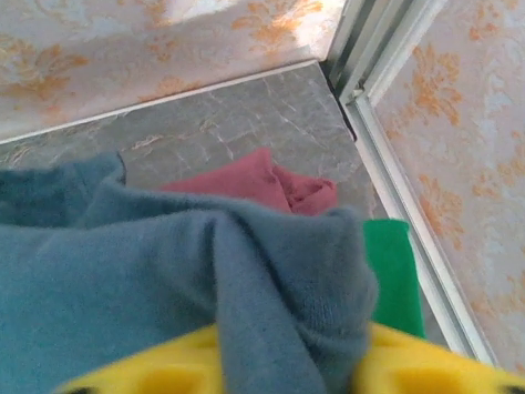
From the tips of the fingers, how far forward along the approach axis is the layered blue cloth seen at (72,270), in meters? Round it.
0.03 m
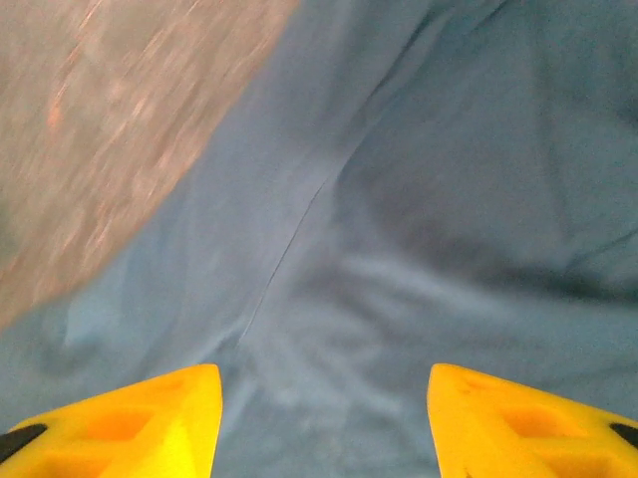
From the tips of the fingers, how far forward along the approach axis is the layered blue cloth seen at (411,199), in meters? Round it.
0.10 m
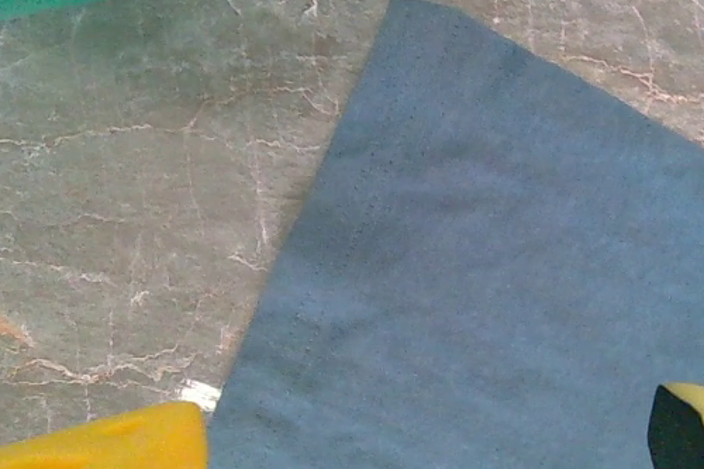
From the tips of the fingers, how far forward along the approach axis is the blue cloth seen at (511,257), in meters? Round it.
0.07 m
